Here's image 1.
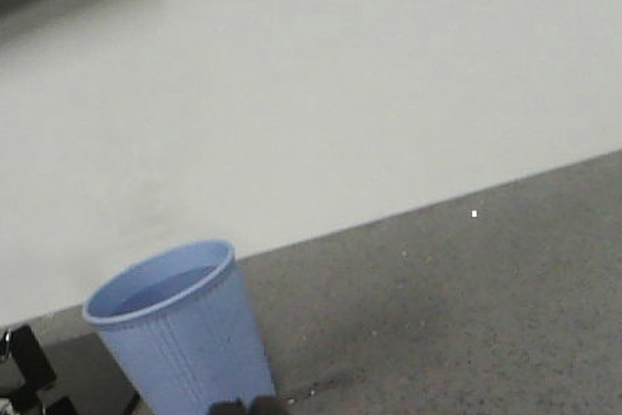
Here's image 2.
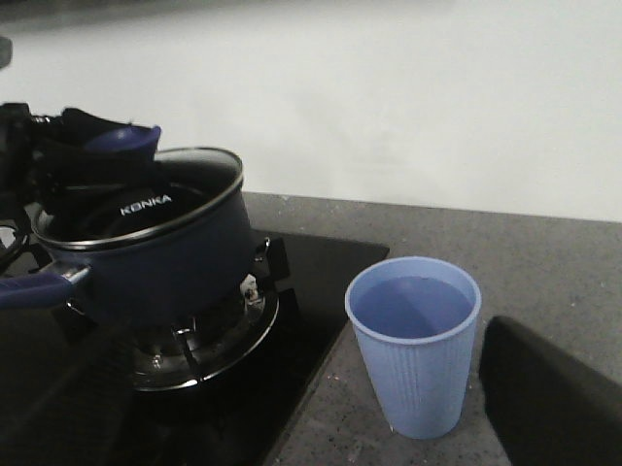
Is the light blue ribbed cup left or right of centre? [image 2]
Right.

